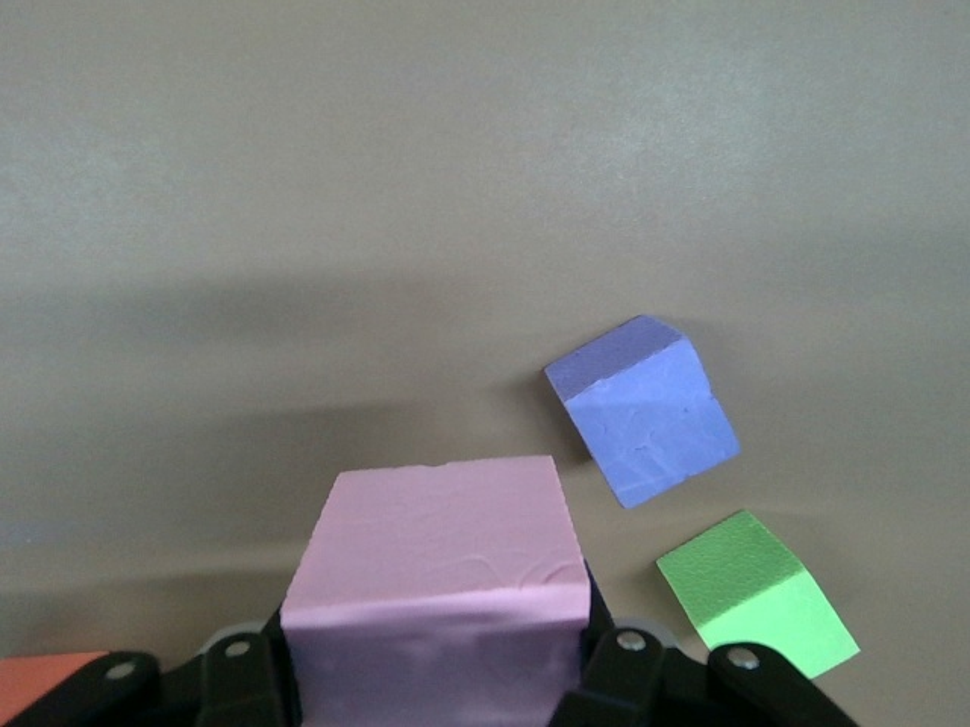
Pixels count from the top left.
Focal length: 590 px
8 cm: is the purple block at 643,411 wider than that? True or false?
False.
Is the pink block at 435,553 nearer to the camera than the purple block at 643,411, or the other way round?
Going with the pink block.
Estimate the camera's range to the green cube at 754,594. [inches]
The depth is 10.8 in.
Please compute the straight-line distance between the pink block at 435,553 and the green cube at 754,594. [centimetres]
Just about 21.4 cm.
